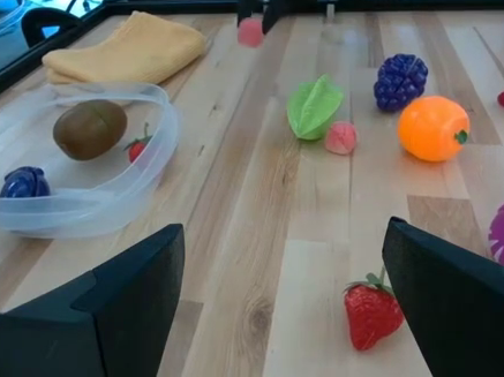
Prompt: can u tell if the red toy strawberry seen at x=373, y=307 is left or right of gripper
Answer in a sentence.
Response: To grasp the red toy strawberry seen at x=373, y=307, the jaws have to slide right.

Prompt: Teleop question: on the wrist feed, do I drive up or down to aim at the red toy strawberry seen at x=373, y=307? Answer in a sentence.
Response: The gripper, to aim squarely at the red toy strawberry seen at x=373, y=307, must move in the image down.

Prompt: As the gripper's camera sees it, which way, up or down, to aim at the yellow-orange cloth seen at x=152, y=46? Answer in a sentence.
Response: In the camera picture, the vertical way to aim at the yellow-orange cloth seen at x=152, y=46 is up.

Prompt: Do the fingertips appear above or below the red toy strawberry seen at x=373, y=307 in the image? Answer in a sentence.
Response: The fingertips appear above the red toy strawberry seen at x=373, y=307 in the image.

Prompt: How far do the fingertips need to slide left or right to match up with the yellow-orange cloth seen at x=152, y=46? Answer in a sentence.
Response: The TCP must translate sideways to align with the yellow-orange cloth seen at x=152, y=46, by 13.7 cm to the left.

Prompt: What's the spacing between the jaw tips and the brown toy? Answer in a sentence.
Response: The distance from the fingertips to the brown toy is 26.2 cm.

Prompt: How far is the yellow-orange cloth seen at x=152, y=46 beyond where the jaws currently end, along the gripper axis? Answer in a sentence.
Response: To be level with the yellow-orange cloth seen at x=152, y=46, the gripper must still advance 42.6 cm.

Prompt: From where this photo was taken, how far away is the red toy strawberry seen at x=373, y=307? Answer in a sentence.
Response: Seen from the camera, the red toy strawberry seen at x=373, y=307 lies at a depth of 19.6 cm.

